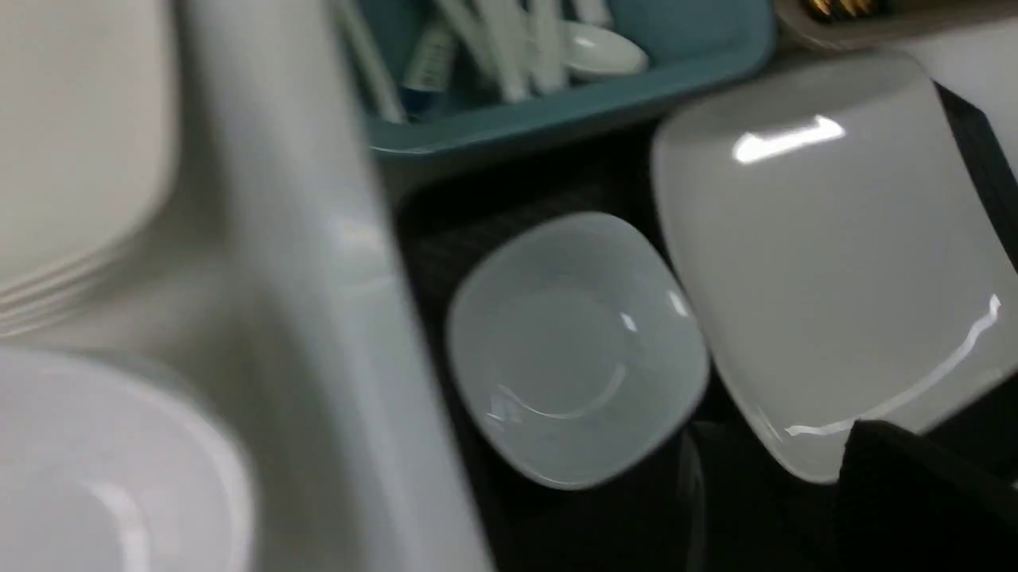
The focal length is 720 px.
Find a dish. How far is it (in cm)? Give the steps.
Location: (577, 350)
Opposite edges: (506, 245), (642, 456)
Size in the image = √((642 - 506)² + (456 - 245)²) = 251 px
Actual size ≈ 12.2 cm
Depth = focal length · actual size / size in the image = 720 · 12.2 / 251 = 35.0 cm
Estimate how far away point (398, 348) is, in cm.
19.4
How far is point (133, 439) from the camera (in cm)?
18.8
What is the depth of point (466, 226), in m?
0.36
